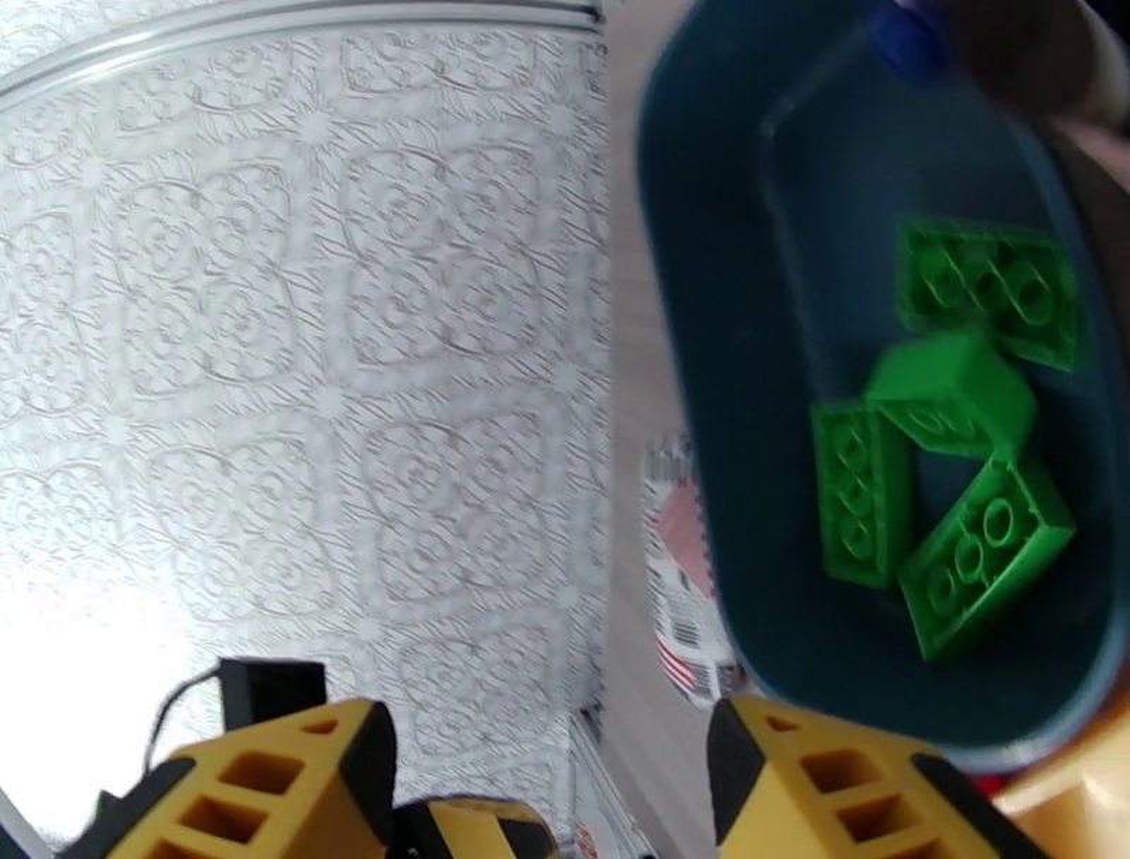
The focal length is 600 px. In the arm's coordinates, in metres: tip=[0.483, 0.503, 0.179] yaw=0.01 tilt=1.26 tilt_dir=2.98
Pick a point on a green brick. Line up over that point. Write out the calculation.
Green brick: pixel (1010, 526)
Going straight down, the gripper lands at: (1004, 561)
Error right in the picture ≈ -0.001 m
Error up in the picture ≈ 0.011 m
Picture right, in the arm's axes = (cos(yaw), sin(yaw)) = (cos(0.01), sin(0.01)) = (1.000, 0.010)
Picture up, in the arm's axes = (-sin(yaw), cos(yaw)) = (-0.010, 1.000)
Move = error right * picture right + error up * picture up = -0.001 * (1.000, 0.010) + 0.011 * (-0.010, 1.000) = (-0.001, 0.011) m
Goal = tip + move = (0.483, 0.503) + (-0.001, 0.011) = (0.482, 0.514) m
Length of the move = sqrt((-0.001)^2 + 0.011^2) = 0.011 m
Lined up already (within 0.02 m)? 0.011 < 0.02, so yes
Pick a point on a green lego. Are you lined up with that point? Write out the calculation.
Green lego: pixel (860, 448)
Going straight down, the gripper lands at: (1004, 561)
Error right in the picture ≈ -0.073 m
Error up in the picture ≈ 0.010 m
Picture right, in the arm's axes = (cos(yaw), sin(yaw)) = (cos(0.01), sin(0.01)) = (1.000, 0.010)
Picture up, in the arm's axes = (-sin(yaw), cos(yaw)) = (-0.010, 1.000)
Move = error right * picture right + error up * picture up = -0.073 * (1.000, 0.010) + 0.010 * (-0.010, 1.000) = (-0.073, 0.009) m
Goal = tip + move = (0.483, 0.503) + (-0.073, 0.009) = (0.410, 0.512) m
Length of the move = sqrt((-0.073)^2 + 0.009^2) = 0.074 m
Lined up (within 0.02 m)? 0.074 >= 0.02, so no
